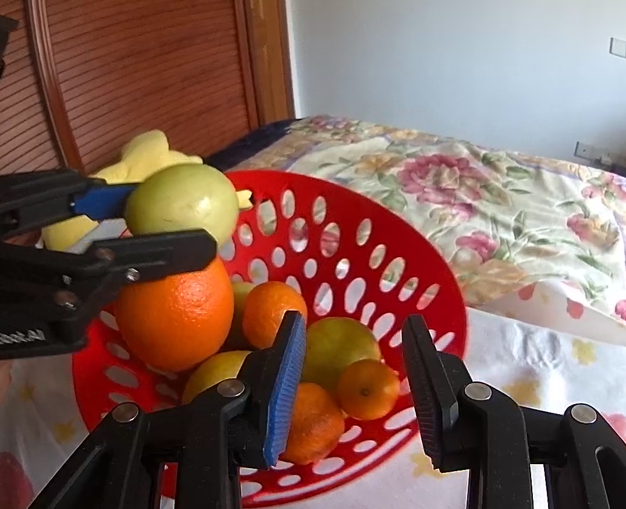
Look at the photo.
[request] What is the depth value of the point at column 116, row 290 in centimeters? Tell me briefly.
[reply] Depth: 11.4 centimeters.
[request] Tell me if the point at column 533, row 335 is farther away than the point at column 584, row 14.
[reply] No
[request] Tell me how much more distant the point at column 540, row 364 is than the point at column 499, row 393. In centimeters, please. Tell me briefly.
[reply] About 15.0 centimeters.
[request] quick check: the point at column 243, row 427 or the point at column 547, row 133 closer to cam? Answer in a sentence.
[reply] The point at column 243, row 427 is the nearer one.
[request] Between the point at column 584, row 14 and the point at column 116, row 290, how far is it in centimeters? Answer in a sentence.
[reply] I get 194.7 centimeters.
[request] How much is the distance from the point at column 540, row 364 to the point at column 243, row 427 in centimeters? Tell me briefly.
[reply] Close to 24.1 centimeters.
